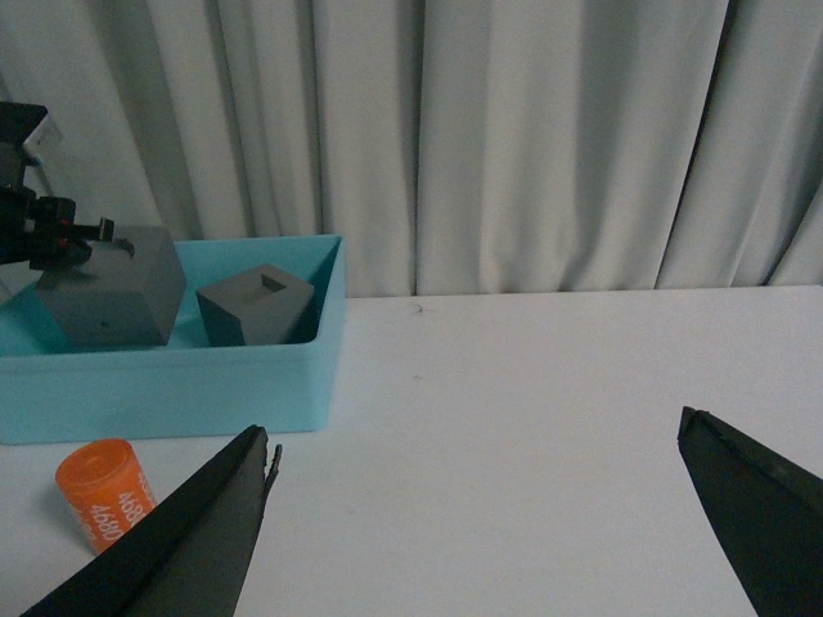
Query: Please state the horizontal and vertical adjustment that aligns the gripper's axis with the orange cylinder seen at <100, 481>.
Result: left 8.2 in; down 7.3 in
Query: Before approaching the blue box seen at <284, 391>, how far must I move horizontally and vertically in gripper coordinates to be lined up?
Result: left 4.7 in; down 8.2 in
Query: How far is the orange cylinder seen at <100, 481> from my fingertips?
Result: 12.5 in
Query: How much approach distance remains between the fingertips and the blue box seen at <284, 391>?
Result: 10.7 in
